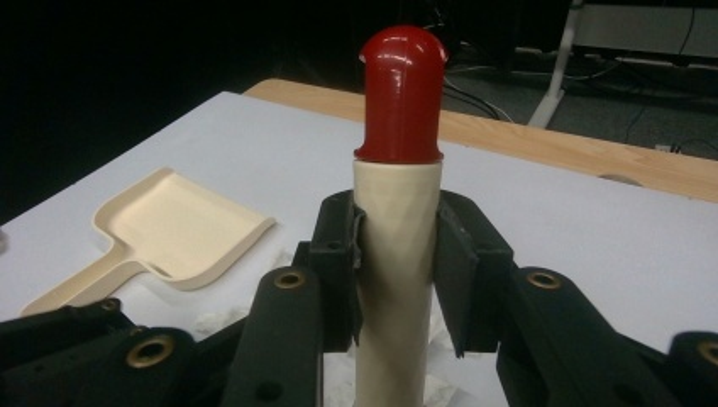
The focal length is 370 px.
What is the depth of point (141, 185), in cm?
40.1
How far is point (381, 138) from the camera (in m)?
0.088
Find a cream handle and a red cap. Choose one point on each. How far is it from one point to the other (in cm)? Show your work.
Cream handle: pixel (397, 211), depth ≈ 8.9 cm
Red cap: pixel (402, 94), depth ≈ 8.4 cm
Offset across the image ≈ 2.7 cm
Depth offset = 8.9 - 8.4 = 0.5 cm
Total distance = √(offset across the image² + depth offset²) = √(2.7² + 0.5²) = 2.7 cm
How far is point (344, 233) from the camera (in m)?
0.081
